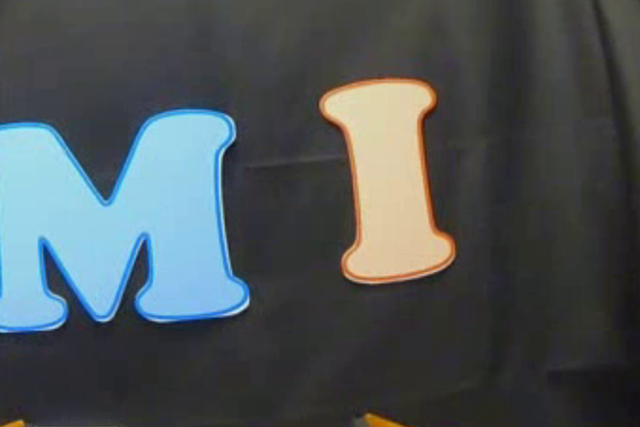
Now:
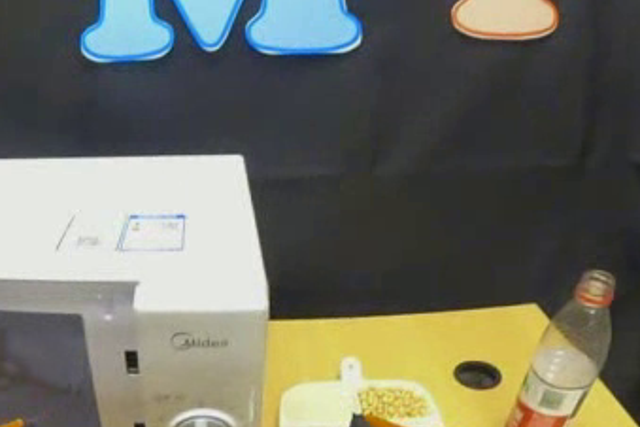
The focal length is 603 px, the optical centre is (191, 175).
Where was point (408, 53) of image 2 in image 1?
[299, 306]
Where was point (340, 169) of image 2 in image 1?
[236, 418]
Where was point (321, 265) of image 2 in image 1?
out of view
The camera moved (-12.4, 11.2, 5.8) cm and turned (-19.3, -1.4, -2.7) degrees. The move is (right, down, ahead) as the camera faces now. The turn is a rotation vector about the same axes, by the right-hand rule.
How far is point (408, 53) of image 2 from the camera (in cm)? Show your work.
Same point in image 1: (299, 306)
Lens distortion: too large to triangulate
Depth by eye ~ 71.5 cm
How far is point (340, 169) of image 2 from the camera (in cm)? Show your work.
Same point in image 1: (236, 418)
Lens distortion: too large to triangulate
Depth by eye ~ 75.9 cm
